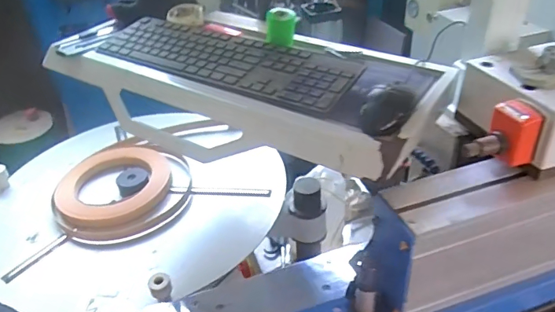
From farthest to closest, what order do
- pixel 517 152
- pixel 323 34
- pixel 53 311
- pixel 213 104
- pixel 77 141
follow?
pixel 323 34
pixel 77 141
pixel 53 311
pixel 213 104
pixel 517 152

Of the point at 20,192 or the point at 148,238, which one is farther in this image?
the point at 20,192

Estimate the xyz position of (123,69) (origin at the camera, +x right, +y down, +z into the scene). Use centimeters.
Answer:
(-24.0, -13.4, 72.2)

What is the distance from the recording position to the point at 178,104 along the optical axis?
66.8 centimetres

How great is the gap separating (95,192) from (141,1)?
415 millimetres

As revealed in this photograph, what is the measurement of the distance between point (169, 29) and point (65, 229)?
1.495ft

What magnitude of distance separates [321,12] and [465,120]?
1.377m

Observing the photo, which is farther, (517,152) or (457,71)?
(457,71)

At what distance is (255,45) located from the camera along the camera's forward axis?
0.720m

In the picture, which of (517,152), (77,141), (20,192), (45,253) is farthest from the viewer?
(77,141)

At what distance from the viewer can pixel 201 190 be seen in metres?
1.002

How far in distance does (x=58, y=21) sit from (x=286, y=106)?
1.201 m

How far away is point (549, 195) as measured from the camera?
0.560 metres

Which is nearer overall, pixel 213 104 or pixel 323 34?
pixel 213 104

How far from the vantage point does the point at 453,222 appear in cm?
50.9

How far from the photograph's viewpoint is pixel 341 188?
1121mm

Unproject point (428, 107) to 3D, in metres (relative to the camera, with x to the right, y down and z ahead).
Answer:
(0.188, -0.061, 0.583)

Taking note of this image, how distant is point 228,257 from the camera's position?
87.9 cm

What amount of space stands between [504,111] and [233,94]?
1.090 feet

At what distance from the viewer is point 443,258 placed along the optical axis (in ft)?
1.737

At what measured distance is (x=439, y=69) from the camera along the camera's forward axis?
0.661m

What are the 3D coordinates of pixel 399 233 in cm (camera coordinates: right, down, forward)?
(13.6, 8.6, 52.0)

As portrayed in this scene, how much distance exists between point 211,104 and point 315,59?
0.166 m
